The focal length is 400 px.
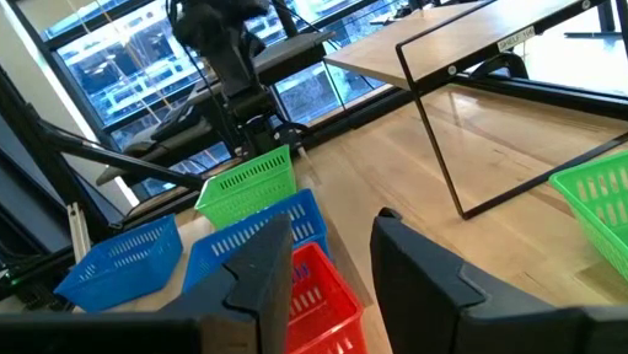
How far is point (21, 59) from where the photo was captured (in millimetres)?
2063

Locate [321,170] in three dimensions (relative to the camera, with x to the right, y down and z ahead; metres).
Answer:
(0.011, -0.011, 0.647)

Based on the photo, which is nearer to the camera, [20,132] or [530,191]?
[530,191]

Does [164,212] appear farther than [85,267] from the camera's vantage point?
Yes

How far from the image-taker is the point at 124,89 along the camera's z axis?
2428 mm

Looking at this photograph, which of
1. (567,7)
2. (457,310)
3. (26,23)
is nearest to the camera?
(457,310)

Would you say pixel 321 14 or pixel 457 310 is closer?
pixel 457 310

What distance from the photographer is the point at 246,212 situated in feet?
1.92

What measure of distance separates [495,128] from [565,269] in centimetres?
27.3

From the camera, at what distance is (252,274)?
0.07 m

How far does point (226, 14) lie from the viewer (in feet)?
1.79

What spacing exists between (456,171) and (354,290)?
0.20 m

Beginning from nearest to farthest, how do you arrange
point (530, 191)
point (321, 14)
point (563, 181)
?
point (563, 181) → point (530, 191) → point (321, 14)

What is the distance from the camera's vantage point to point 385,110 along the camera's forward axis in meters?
0.77

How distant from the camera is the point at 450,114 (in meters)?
0.63

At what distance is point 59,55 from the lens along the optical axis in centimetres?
229.0

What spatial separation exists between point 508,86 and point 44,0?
8.535ft

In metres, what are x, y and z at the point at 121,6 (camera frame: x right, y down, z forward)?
(-1.162, -1.023, 2.288)

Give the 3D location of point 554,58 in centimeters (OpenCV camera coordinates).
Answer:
(38.1, -18.8, 63.7)

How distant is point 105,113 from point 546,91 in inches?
99.78

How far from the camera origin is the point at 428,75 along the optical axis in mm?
344

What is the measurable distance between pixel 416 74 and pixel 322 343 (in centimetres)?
22.9

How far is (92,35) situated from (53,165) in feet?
6.78
